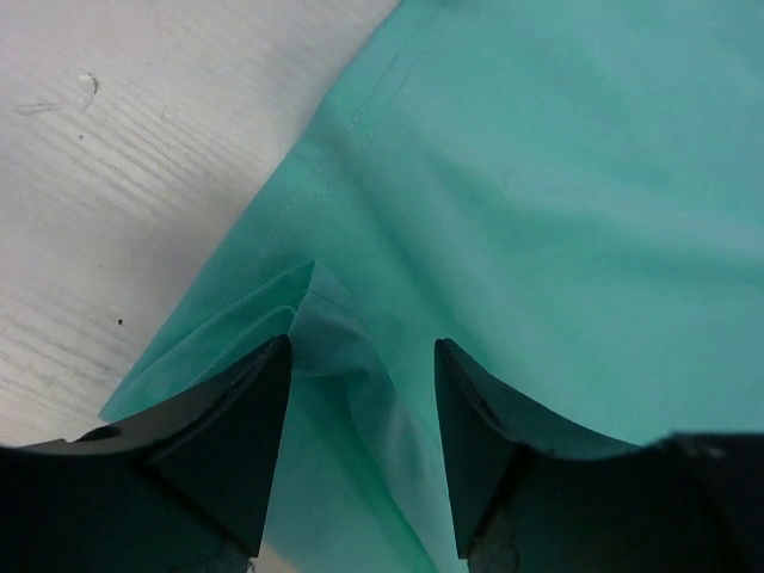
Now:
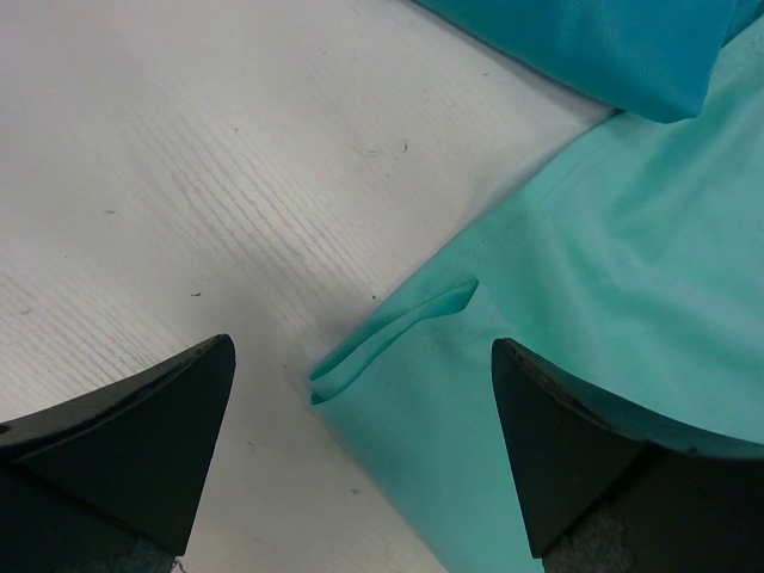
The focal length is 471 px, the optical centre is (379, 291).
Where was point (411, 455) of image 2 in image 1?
hidden
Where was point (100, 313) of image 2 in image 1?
out of view
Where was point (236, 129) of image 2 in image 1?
out of view
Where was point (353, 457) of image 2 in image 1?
hidden
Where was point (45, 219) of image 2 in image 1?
out of view
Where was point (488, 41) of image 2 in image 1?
out of view
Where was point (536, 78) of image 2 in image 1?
out of view
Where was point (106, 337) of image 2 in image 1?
out of view
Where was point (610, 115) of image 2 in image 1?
out of view
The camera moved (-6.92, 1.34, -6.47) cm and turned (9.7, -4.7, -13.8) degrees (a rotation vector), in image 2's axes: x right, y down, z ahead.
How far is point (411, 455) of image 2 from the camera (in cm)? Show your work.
Match in image 1: hidden, so can't triangulate
Depth: about 21.7 cm
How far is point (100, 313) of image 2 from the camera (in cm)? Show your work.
Match in image 1: out of view, so can't triangulate
Depth: about 18.6 cm
